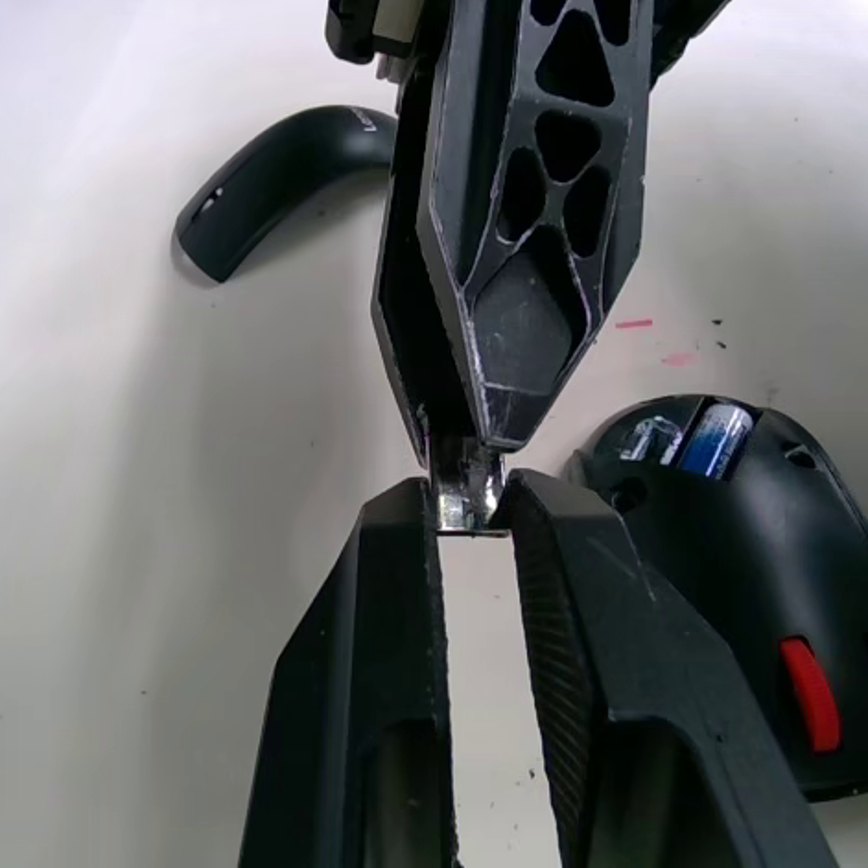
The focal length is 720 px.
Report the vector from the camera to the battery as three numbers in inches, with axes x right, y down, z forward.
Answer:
(3.0, 0.1, 7.1)
